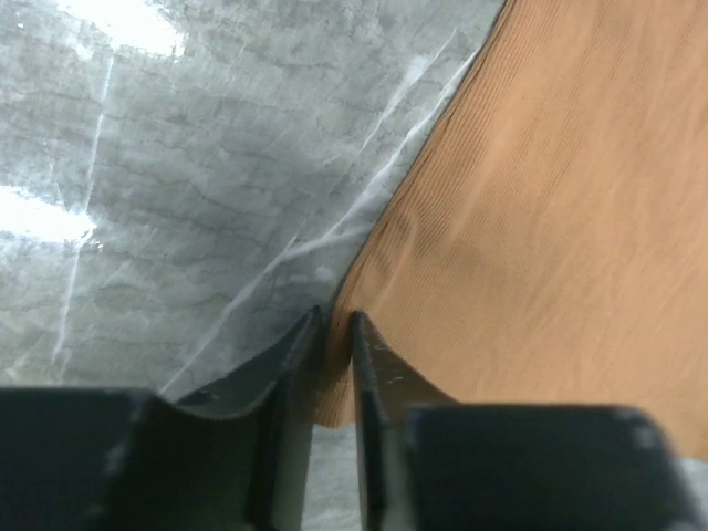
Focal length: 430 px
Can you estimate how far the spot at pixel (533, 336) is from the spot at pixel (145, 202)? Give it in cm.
About 17.5 centimeters
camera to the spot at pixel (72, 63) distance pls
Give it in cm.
About 10.3 centimeters
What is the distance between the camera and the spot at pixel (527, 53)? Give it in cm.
About 15.3 centimeters
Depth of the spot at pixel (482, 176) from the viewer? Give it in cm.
About 16.3 centimeters
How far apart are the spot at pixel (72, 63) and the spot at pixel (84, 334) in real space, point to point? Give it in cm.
About 7.2 centimeters
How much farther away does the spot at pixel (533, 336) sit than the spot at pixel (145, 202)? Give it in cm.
About 8.6 centimeters
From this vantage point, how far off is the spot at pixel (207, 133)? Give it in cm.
About 12.0 centimeters
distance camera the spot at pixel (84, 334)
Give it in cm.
About 12.4 centimeters
